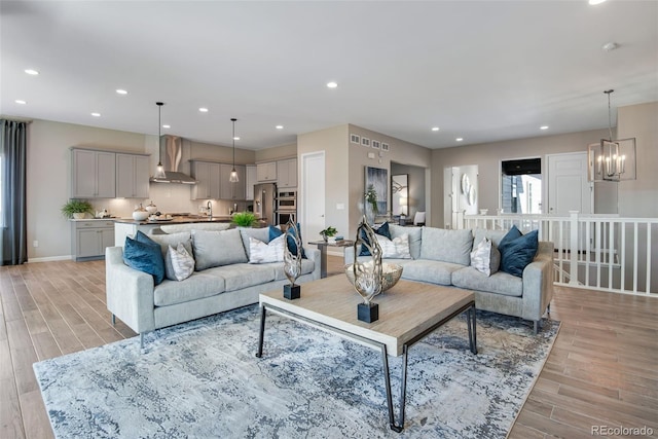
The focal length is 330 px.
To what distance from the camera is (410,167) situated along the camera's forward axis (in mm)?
10117

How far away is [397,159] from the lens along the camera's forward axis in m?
8.20

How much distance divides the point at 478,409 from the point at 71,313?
12.9ft

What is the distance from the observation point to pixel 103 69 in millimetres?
3932

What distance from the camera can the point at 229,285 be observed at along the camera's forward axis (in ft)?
10.4

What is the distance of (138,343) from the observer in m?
2.69

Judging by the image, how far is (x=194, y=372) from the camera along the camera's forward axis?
2.24 metres

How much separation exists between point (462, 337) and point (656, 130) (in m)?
5.33

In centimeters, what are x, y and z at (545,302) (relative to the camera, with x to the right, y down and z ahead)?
(199, 76, 300)

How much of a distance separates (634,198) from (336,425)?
253 inches

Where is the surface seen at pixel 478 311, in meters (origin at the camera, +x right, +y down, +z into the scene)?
(1.56, 0.96, 3.42)

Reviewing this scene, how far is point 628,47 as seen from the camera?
343cm

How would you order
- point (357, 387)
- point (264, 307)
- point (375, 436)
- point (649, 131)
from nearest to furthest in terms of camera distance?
point (375, 436)
point (357, 387)
point (264, 307)
point (649, 131)

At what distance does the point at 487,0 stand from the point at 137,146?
7.66 m

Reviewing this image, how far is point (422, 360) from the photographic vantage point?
2387 mm

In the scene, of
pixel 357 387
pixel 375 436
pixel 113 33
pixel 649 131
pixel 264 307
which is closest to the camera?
pixel 375 436

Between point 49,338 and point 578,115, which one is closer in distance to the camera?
point 49,338

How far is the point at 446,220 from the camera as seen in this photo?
959 centimetres

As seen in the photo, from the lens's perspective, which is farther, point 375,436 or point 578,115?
point 578,115

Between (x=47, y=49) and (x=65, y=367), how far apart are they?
3250 millimetres

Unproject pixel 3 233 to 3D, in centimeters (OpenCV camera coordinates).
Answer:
(-609, 27, 612)

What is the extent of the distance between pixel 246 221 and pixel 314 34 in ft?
9.61

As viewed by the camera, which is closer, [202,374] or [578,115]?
[202,374]
